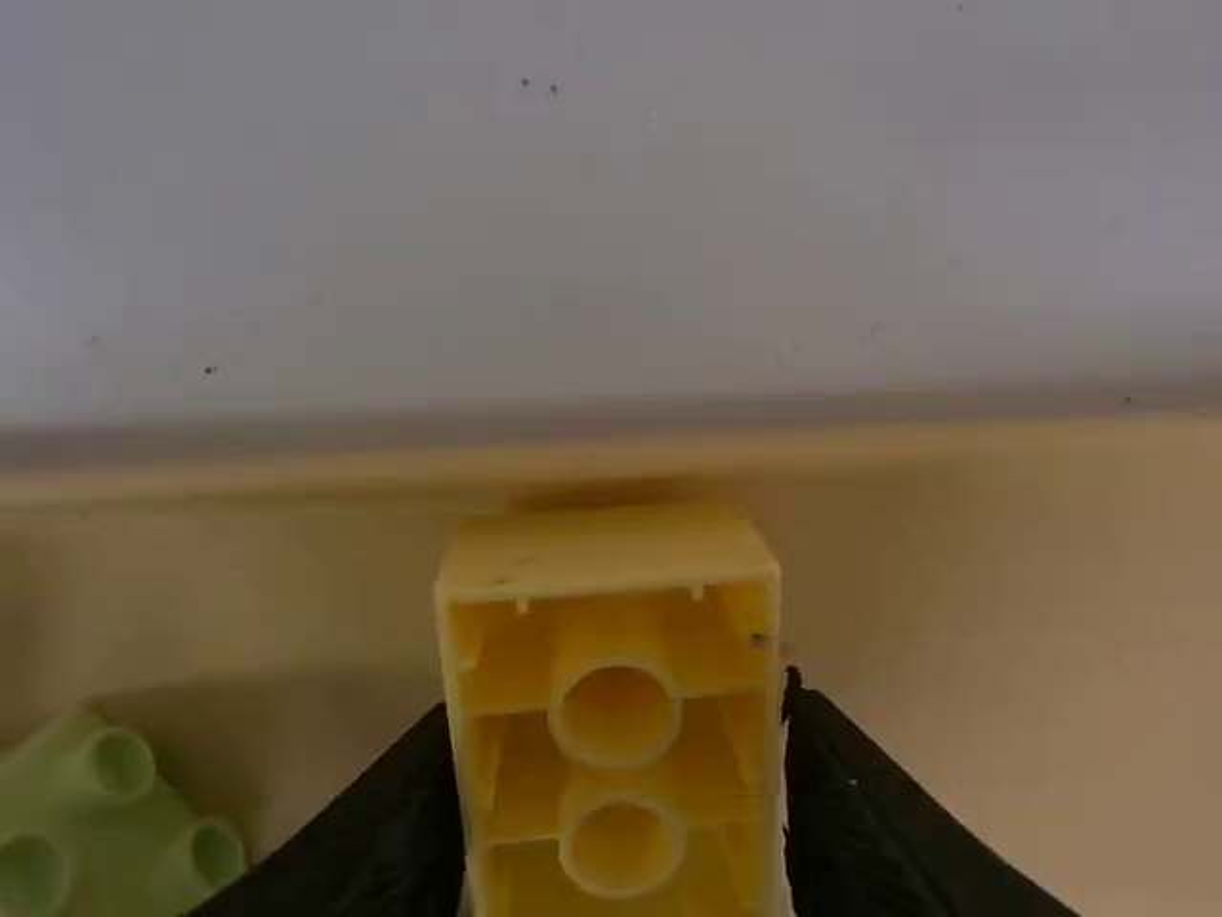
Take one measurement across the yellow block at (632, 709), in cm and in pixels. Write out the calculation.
Actual span ≈ 3.2 cm
Edges: (449, 712), (779, 707)
Apparent span = √((779 − 449)² + (712 − 707)²) = 330 px
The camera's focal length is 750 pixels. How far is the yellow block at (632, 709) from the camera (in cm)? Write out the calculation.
Distance = focal length × actual span ÷ apparent span = 750 × 3.2 ÷ 330 = 7.3 cm
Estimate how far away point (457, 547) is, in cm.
7.7
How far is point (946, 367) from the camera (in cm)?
9.4
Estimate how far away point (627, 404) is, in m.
0.09
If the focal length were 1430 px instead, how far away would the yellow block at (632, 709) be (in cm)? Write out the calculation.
Distance = focal length × actual span ÷ apparent span = 1430 × 3.2 ÷ 330 = 13.9 cm
